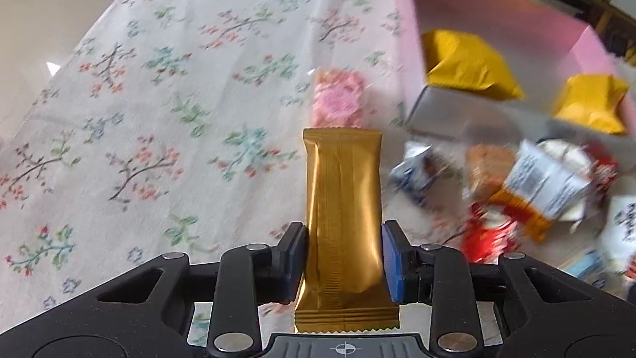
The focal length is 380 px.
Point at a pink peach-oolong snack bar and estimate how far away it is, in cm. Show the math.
Location: (339, 90)
Edges: (313, 98), (361, 99)
Apparent size = √((361 - 313)² + (99 - 98)²) = 48 px
Actual size ≈ 3.3 cm
Distance = focal length × actual size / apparent size = 380 × 3.3 / 48 = 26.1 cm
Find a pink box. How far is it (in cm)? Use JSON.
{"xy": [546, 46], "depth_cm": 41.9}
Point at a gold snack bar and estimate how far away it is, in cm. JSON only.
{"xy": [345, 294], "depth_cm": 12.3}
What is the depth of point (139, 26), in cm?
29.6
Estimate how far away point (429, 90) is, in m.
0.251
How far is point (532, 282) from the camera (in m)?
0.083
